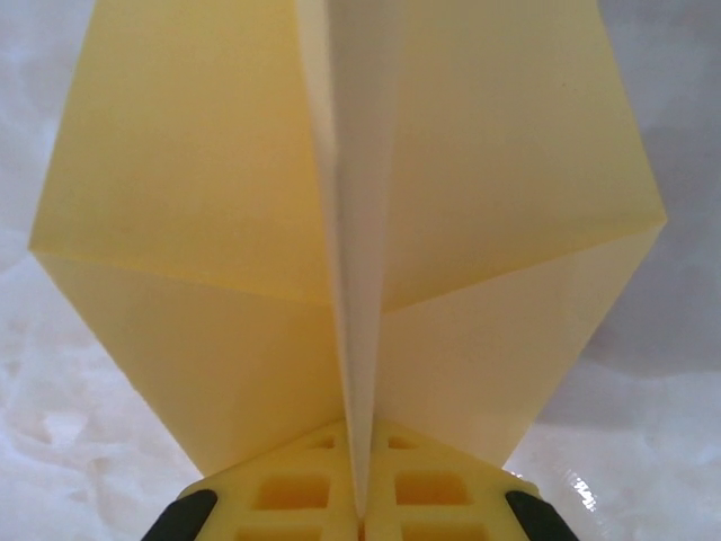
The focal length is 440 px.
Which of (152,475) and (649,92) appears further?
(152,475)

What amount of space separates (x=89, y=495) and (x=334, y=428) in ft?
0.295

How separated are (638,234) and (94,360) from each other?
5.10 inches

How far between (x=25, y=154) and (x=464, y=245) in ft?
0.347

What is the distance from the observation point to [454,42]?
0.073 m

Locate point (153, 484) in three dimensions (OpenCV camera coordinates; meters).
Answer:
(-0.057, 0.057, 0.121)

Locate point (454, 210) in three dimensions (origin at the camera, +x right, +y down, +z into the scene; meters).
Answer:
(0.016, -0.011, 0.078)

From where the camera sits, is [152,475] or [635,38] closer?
[635,38]

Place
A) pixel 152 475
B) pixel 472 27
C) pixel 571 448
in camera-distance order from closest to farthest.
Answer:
pixel 472 27 < pixel 571 448 < pixel 152 475

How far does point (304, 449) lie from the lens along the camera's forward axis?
76 mm

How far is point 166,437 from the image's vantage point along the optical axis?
11.6cm

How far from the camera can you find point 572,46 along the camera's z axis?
75 mm

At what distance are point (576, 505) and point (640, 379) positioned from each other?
34 mm

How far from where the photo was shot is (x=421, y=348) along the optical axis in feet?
0.274

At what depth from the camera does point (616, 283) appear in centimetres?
8.5

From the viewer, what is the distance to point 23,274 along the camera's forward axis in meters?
0.113

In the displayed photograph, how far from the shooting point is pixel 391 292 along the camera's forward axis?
0.266 ft

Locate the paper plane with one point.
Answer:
(215, 182)
